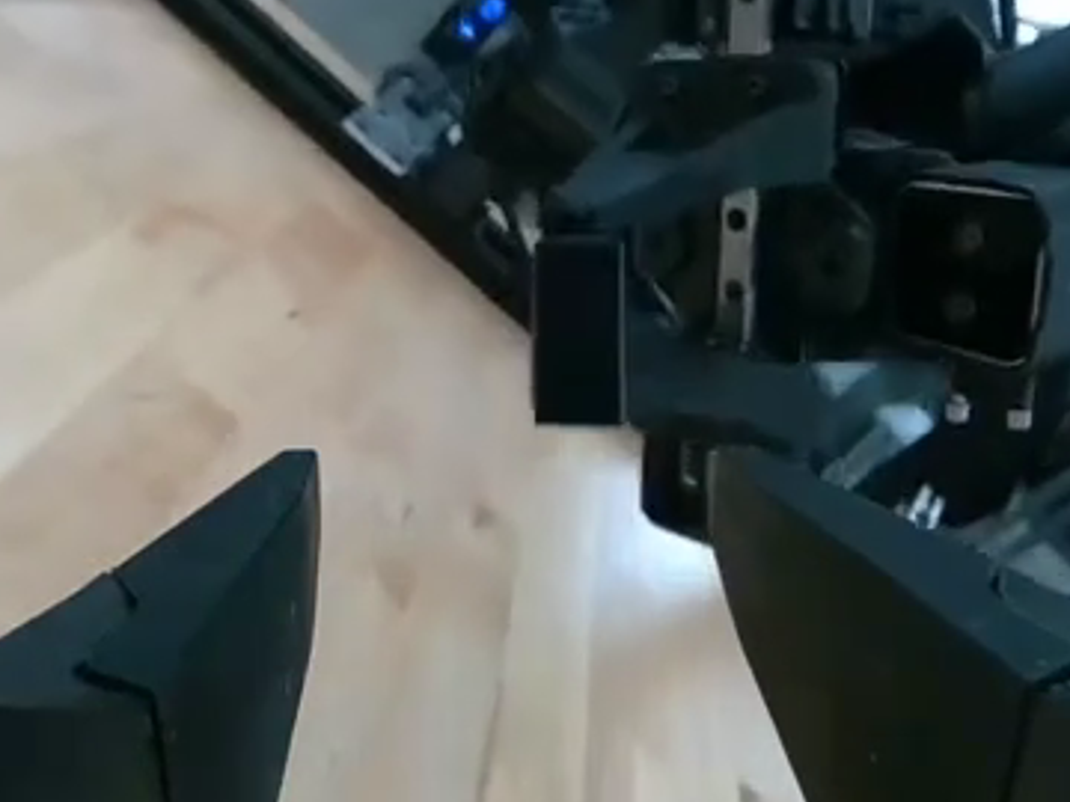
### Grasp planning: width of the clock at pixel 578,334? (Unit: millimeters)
approx. 16 millimeters

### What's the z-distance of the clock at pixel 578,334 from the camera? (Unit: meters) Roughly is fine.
approx. 0.17 meters

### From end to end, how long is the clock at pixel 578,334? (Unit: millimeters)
approx. 33 millimeters

